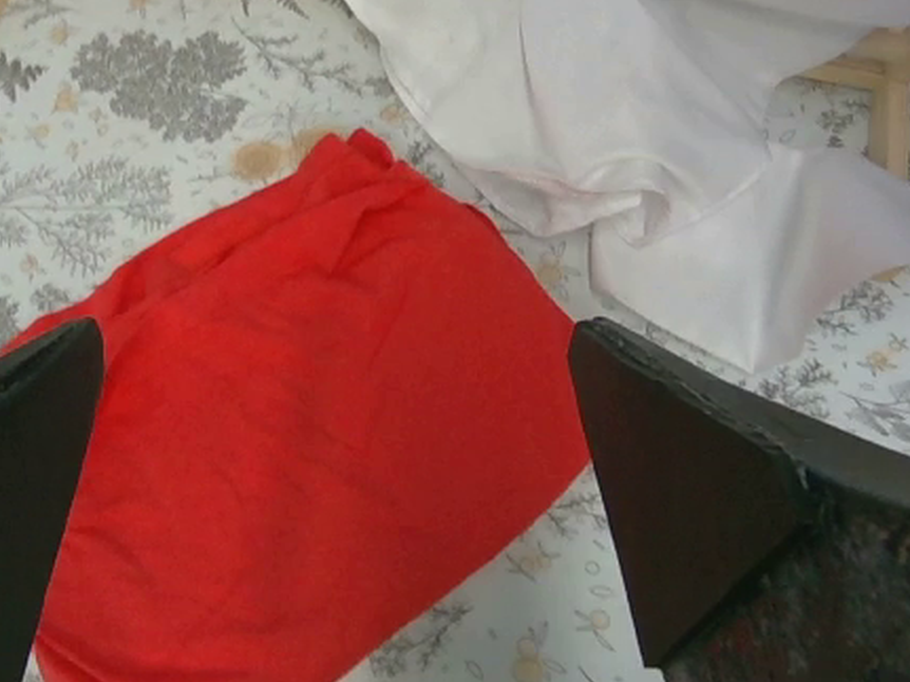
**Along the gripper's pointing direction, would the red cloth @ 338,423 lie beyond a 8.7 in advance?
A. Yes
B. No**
B.

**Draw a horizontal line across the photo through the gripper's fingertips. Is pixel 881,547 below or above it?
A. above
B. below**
B.

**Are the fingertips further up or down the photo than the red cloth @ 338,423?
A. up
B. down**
A.

